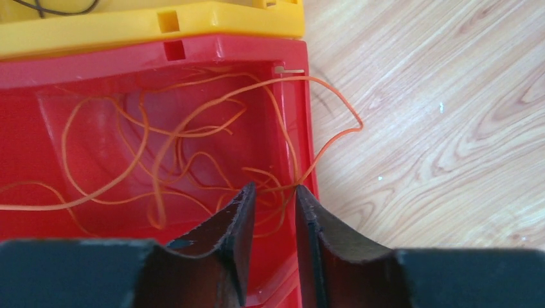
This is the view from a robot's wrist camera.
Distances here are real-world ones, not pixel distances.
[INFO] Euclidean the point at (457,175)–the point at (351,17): 13.9 cm
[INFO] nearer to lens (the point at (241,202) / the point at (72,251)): the point at (72,251)
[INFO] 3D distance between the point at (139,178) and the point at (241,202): 11.5 cm
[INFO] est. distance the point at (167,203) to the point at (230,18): 14.1 cm
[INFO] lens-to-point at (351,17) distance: 17.4 cm
